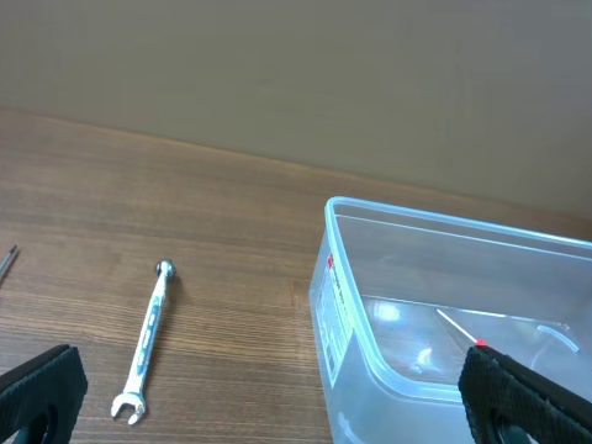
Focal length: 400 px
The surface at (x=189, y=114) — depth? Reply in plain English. 57.3 centimeters from the camera.
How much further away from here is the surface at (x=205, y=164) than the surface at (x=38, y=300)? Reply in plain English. Just about 25.3 centimeters.
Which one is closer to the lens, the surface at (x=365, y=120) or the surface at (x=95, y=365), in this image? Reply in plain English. It looks like the surface at (x=95, y=365) is nearer.
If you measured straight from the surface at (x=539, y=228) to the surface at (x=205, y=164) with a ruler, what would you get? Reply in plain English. 52.3 centimeters
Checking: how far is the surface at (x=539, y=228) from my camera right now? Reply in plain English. It's about 64.2 centimeters away.
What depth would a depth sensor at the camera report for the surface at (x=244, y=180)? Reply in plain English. 53.3 centimeters, roughly.
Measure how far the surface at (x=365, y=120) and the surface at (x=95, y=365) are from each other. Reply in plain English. Just about 48.2 centimeters.
